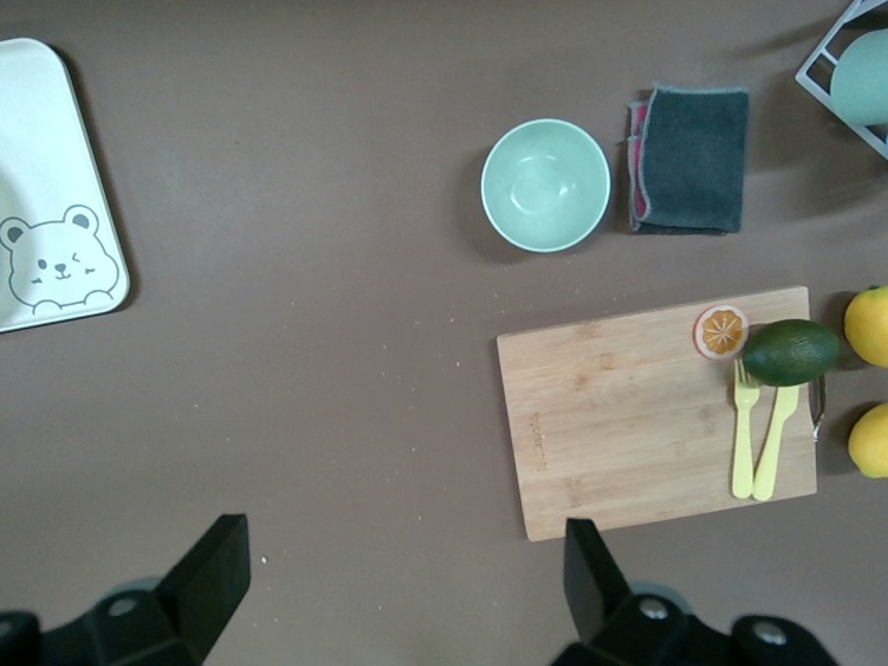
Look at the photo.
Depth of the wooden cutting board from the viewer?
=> about 57.6 cm
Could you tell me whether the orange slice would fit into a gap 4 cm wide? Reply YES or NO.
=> NO
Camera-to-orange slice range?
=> about 55.6 cm
